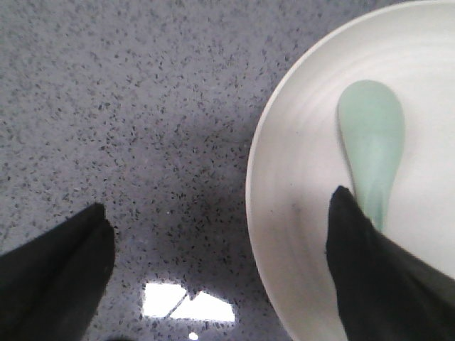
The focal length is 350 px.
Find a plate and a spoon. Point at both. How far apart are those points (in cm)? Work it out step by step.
Plate: pixel (400, 45), depth ≈ 21.4 cm
Spoon: pixel (370, 111), depth ≈ 20.0 cm
Gap across the image ≈ 4.8 cm
Depth gap = 21.4 - 20.0 = 1.4 cm
Straight-line distance = sqrt(gap across the image^2 + depth gap^2) = sqrt(4.8^2 + 1.4^2) = 5.0 cm
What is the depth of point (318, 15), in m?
0.24
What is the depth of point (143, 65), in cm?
23.6
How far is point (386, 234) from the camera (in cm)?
19.8
